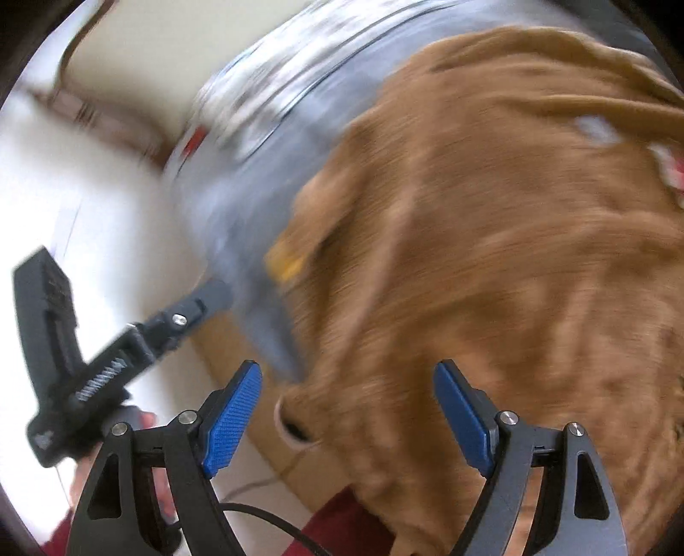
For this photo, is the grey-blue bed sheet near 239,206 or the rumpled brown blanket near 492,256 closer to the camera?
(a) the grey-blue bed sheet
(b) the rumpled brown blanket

b

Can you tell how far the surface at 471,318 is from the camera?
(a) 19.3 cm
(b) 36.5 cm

a

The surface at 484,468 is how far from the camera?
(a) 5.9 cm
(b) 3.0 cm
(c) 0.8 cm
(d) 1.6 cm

a

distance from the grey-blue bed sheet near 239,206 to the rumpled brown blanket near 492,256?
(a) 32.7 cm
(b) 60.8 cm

a

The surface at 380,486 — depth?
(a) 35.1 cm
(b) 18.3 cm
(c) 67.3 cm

b

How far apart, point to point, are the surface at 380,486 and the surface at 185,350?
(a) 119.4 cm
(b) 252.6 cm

a

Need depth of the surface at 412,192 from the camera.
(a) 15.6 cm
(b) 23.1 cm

b

